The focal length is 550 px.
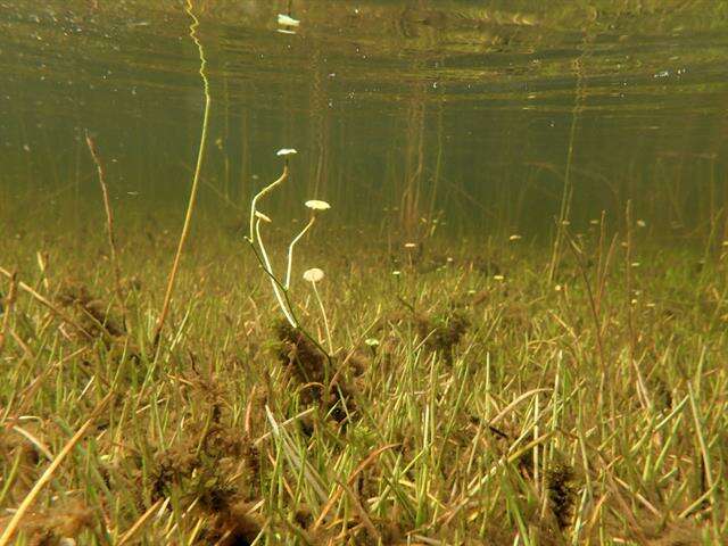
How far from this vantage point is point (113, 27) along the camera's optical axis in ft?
43.9

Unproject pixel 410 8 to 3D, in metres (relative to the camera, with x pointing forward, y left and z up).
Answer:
(10.41, -0.87, 5.01)

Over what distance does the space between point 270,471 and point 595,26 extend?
442 inches

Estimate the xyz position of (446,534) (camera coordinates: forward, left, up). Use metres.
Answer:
(1.80, -0.27, -0.85)

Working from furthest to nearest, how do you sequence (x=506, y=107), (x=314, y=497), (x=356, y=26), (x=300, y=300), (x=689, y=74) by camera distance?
(x=506, y=107), (x=689, y=74), (x=356, y=26), (x=300, y=300), (x=314, y=497)

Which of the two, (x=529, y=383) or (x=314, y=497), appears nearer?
(x=314, y=497)

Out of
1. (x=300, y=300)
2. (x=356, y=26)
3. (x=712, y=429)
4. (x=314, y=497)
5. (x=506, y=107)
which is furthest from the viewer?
(x=506, y=107)

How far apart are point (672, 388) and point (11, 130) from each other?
2262 inches

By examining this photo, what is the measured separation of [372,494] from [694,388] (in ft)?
5.24

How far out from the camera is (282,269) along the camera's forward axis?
945 centimetres

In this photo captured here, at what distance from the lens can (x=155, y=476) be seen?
1.95 meters

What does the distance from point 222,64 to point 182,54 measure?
1115mm

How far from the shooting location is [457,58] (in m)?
13.7

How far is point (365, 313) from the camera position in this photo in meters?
5.10

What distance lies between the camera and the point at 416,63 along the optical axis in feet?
47.0

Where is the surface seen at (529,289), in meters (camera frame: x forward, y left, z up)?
(7.67, -2.31, -0.23)

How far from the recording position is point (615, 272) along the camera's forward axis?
10617 millimetres

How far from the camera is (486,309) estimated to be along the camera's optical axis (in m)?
5.33

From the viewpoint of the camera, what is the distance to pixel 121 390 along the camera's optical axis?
2.91 metres

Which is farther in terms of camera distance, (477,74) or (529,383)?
(477,74)

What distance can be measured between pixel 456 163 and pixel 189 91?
1081 inches

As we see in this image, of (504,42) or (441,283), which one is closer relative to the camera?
(441,283)

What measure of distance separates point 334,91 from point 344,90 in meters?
0.41
